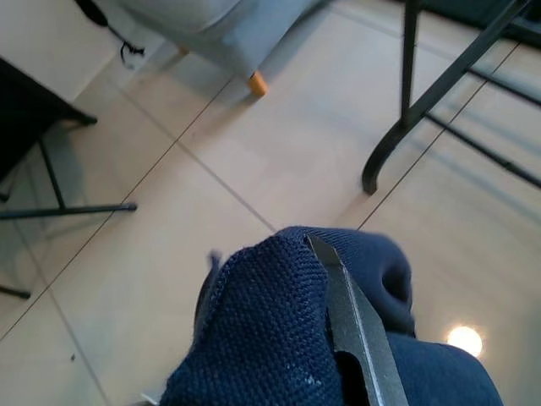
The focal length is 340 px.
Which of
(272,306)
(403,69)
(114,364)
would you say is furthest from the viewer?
(114,364)

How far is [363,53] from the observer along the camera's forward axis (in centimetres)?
88.8

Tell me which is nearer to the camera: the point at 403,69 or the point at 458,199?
the point at 403,69

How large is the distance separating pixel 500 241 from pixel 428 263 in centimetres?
12.9

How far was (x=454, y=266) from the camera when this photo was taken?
63.4 centimetres

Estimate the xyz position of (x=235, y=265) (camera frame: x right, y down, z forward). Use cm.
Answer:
(-0.8, 1.5, 7.6)

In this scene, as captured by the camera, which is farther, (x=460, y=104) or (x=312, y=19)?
(x=312, y=19)

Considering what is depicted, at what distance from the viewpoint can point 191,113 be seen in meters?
1.04

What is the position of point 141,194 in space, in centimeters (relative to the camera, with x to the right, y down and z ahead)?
(-38.3, -1.2, 101.3)

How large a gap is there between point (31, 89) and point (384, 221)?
1.04 metres

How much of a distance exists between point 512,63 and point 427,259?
0.45 meters

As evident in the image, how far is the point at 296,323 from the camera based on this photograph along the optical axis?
0.06 m

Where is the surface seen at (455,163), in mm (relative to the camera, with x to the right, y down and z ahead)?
(377, -72, 699)

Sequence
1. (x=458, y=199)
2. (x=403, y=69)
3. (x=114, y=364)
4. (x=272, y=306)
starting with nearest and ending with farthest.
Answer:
1. (x=272, y=306)
2. (x=403, y=69)
3. (x=458, y=199)
4. (x=114, y=364)

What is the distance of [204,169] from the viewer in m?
0.96

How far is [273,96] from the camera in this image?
3.126ft

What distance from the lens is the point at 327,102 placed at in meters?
0.88

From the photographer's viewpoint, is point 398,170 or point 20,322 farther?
point 20,322

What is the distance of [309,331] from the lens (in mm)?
64

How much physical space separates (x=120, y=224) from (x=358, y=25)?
0.87 metres

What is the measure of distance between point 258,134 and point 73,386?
2.703ft

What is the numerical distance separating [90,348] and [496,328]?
0.94 metres

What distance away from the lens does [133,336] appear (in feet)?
2.88
